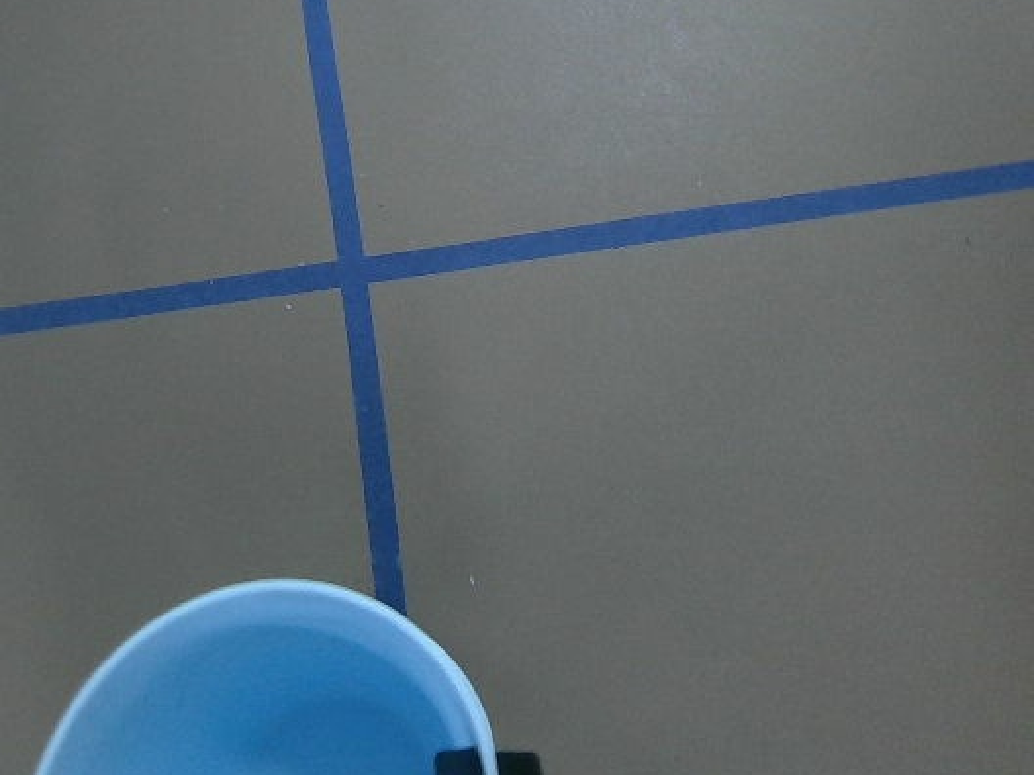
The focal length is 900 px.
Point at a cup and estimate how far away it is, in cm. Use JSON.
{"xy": [275, 682], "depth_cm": 21.4}
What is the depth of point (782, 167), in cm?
32.8
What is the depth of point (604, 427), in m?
0.310
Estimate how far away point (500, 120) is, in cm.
33.9
